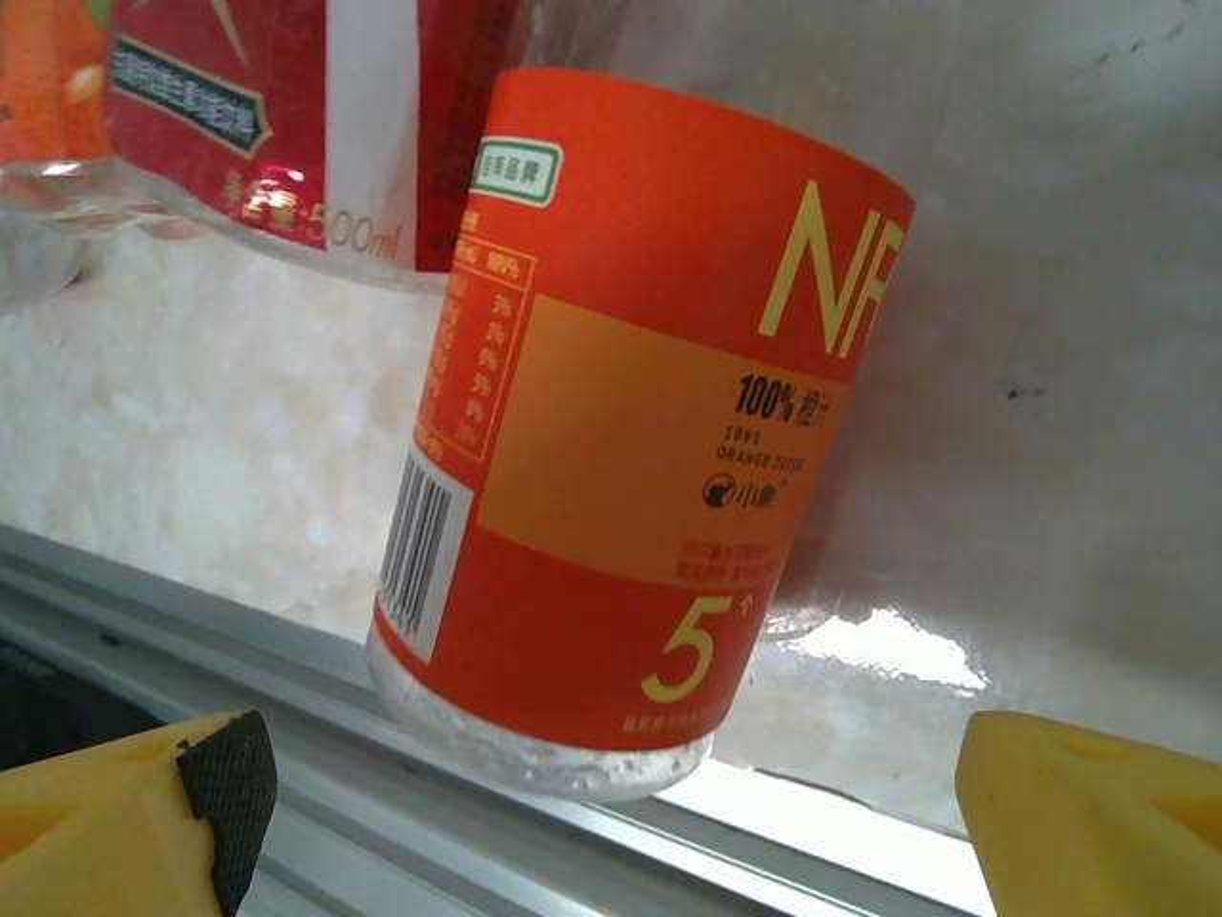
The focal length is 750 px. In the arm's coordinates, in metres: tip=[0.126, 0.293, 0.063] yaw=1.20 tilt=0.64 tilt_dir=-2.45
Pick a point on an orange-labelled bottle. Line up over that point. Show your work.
Orange-labelled bottle: pixel (631, 423)
Where the gripper would land: (616, 750)
Gap right in the image ≈ 0.004 m
Gap up in the image ≈ 0.041 m
Image right, in the arm's axes = (cos(yaw), sin(yaw)) = (cos(1.20), sin(1.20)) = (0.362, 0.932)
Image up, in the arm's axes = (-sin(yaw), cos(yaw)) = (-0.932, 0.362)
Move = gap right × image right + gap up × image up = 0.004 × (0.362, 0.932) + 0.041 × (-0.932, 0.362) = (-0.037, 0.019) m
Target = tip + move = (0.126, 0.293) + (-0.037, 0.019) = (0.089, 0.312) m
Length of the move = √((-0.037)² + 0.019²) = 0.042 m
Lined up to begin with (within 0.02 m)? 0.042 ≥ 0.02, so no
